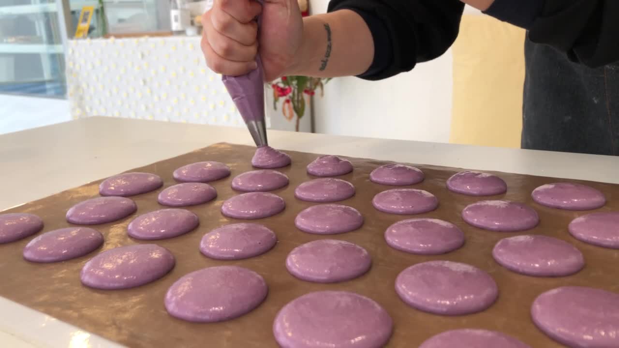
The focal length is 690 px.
Determine whether the flower arrangement located at [296, 94] or the spot at [238, 238] is closer to the camera.
spot at [238, 238]
What's the camera's distance to the spot at [605, 246]? (Unit: meters)
1.19
How long would a straight line from the spot at [150, 71] to the flower arrangement located at [296, 94] be? (Unit: meters)
0.71
Out of the spot at [150, 71] and the spot at [588, 279], which is closer in?
spot at [588, 279]
What distance is there between the spot at [605, 246] and the spot at [588, 279]? (Unit: meters)
0.09
